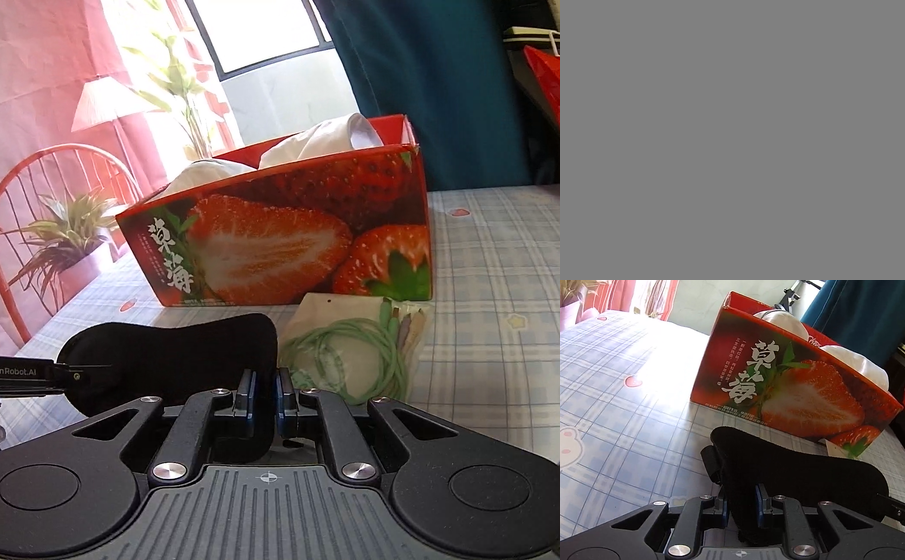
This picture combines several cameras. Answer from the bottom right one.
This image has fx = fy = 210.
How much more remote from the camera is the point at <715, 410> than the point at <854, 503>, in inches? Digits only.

4

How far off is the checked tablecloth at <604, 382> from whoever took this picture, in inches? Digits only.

9

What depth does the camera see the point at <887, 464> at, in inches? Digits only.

15

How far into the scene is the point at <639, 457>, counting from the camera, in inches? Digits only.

7

